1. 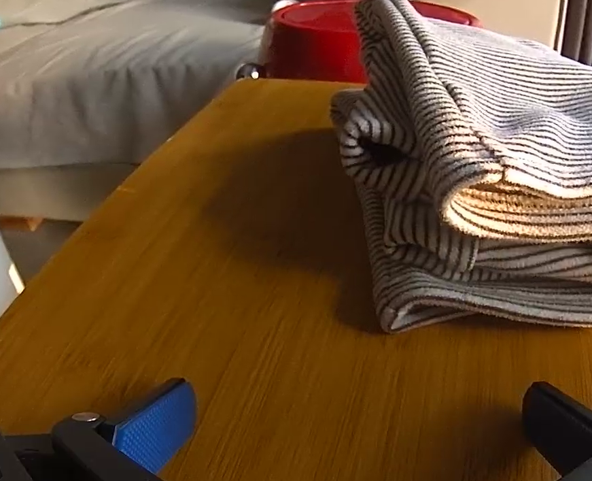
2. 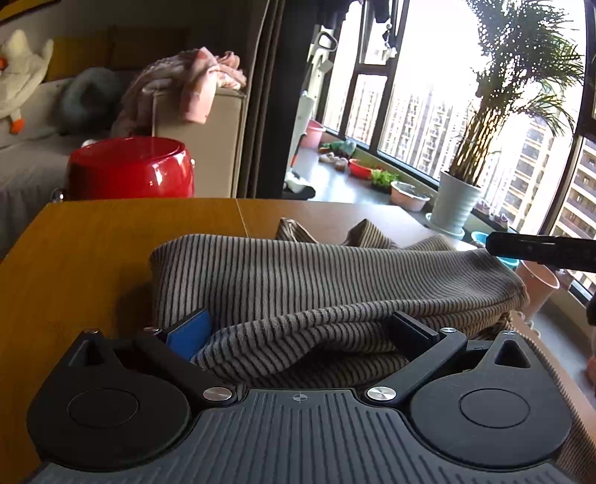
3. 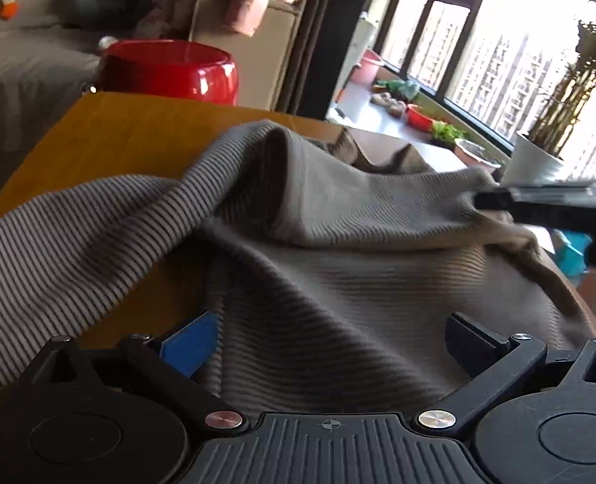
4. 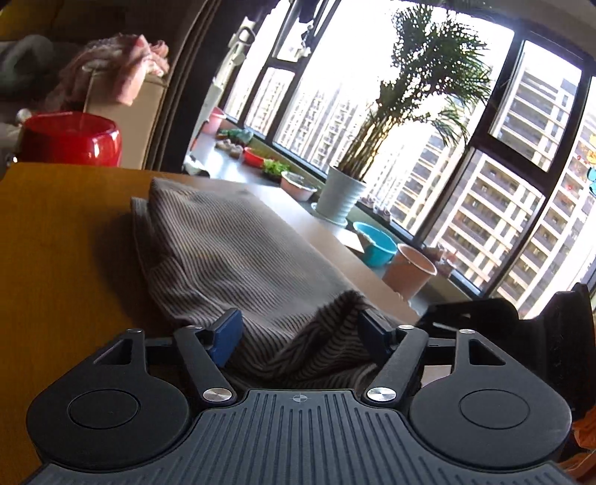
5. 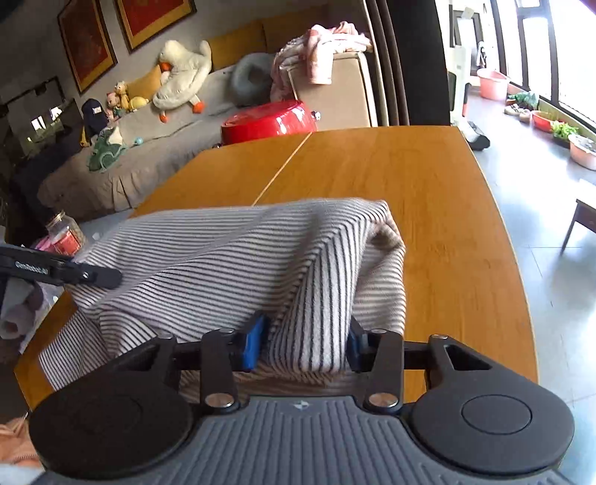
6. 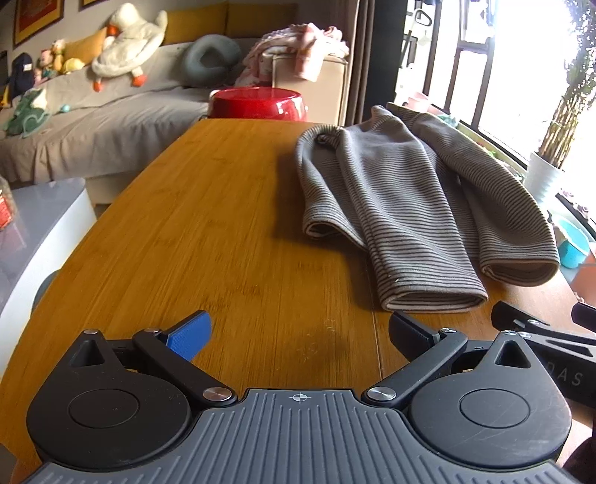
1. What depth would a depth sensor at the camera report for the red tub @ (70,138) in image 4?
about 313mm
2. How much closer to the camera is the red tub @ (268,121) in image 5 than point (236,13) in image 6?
547mm
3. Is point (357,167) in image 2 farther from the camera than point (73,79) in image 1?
yes
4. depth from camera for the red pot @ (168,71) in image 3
about 437mm
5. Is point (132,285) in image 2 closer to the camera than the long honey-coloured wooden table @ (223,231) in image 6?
yes
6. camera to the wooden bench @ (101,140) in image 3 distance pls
about 292mm
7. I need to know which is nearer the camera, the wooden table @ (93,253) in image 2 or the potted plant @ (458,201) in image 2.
the wooden table
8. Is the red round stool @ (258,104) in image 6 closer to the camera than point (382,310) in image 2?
no
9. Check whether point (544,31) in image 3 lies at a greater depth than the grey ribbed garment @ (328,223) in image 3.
yes
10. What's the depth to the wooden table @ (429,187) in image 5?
about 267mm
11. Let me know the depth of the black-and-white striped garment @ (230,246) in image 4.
about 252mm
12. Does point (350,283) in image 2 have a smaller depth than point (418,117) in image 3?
yes
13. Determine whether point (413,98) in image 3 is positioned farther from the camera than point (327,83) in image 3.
yes
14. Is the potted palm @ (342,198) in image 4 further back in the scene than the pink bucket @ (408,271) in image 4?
yes
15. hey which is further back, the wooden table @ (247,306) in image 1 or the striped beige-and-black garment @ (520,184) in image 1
the wooden table
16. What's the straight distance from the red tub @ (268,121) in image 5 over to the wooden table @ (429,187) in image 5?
about 441mm
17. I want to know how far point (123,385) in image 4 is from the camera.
about 56mm
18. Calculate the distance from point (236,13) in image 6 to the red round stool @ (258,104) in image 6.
about 1198mm
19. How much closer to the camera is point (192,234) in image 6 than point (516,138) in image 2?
1157mm
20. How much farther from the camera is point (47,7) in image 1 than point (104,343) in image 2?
1309mm
